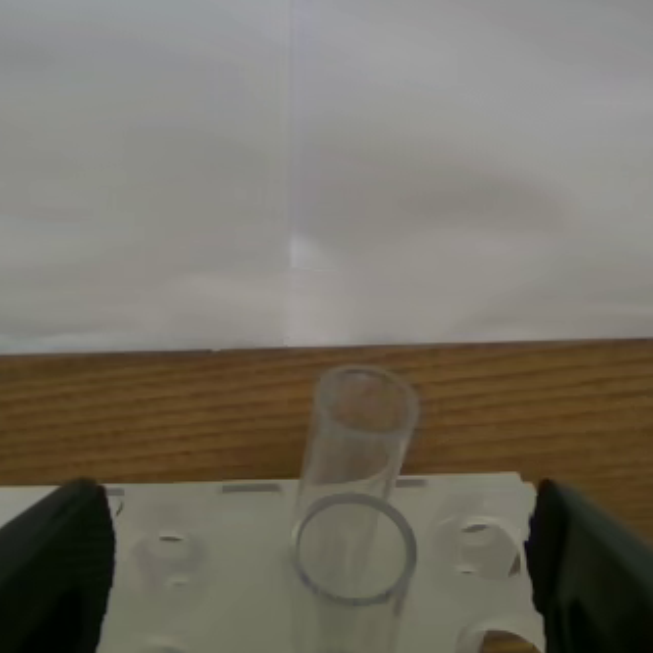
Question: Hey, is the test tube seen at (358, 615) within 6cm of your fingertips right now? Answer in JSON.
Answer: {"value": true}

